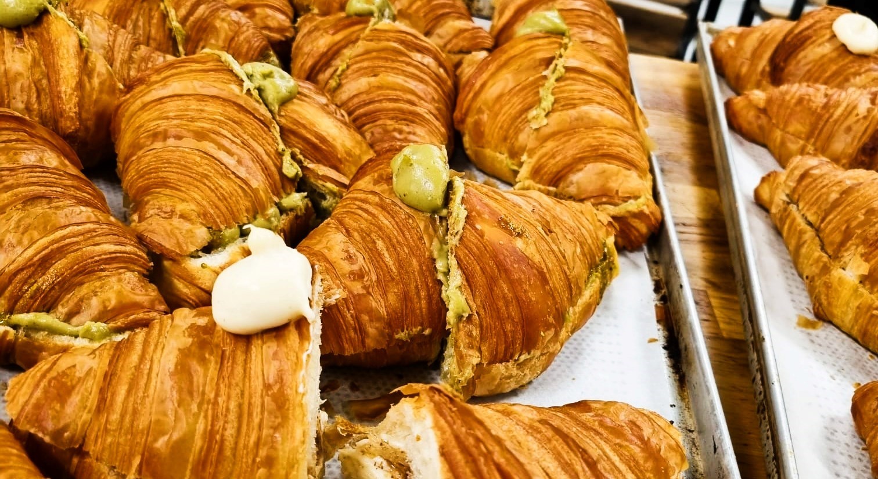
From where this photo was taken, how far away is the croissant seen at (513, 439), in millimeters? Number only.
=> 283
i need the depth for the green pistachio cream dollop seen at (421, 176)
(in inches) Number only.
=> 13.9
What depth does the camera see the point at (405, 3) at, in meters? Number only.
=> 0.514
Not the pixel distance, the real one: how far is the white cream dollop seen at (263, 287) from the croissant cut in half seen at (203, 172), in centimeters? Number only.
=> 10.8
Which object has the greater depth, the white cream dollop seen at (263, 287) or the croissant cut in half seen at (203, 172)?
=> croissant cut in half
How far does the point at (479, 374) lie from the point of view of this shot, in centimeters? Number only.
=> 34.8
